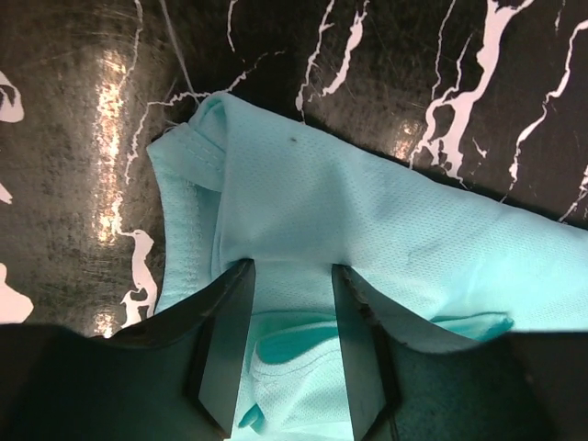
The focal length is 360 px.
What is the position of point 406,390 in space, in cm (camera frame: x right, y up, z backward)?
(1.8, -2.7, -5.7)

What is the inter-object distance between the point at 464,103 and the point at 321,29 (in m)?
0.063

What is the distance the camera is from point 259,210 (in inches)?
5.12

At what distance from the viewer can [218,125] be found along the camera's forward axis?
11.7 centimetres

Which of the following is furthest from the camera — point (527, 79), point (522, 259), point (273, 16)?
point (522, 259)

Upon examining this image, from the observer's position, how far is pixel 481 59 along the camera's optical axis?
0.129m

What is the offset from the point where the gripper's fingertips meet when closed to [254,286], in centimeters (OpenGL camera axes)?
(-1.5, -0.7, -0.1)

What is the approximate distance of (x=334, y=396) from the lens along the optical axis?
6.95 inches

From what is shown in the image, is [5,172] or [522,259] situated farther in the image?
[522,259]

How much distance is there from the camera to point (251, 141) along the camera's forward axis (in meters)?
0.118

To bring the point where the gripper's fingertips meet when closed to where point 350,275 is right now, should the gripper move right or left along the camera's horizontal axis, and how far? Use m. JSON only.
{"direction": "right", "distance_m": 0.021}

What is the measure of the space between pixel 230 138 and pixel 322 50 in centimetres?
4.1

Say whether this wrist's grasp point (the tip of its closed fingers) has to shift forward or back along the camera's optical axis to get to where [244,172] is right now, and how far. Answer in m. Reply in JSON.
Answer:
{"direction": "back", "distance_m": 0.028}

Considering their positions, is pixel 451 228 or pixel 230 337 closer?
pixel 230 337

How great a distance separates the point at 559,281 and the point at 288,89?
16.0cm

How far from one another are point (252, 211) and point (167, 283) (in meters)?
0.048

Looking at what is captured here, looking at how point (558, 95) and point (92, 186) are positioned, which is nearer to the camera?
point (92, 186)

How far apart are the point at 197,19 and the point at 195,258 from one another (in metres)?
0.083

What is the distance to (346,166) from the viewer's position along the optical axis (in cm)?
12.8

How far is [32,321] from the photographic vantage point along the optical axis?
0.143 meters

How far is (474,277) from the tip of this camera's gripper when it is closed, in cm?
8.4

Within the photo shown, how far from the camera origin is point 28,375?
0.034 meters

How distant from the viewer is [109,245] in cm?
13.4

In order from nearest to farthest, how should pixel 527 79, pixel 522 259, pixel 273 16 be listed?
pixel 273 16 → pixel 527 79 → pixel 522 259

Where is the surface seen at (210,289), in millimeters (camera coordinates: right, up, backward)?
(-26, -20, -108)

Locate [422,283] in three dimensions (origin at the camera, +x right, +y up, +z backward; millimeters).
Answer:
(55, -26, -155)

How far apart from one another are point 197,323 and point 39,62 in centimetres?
8.8
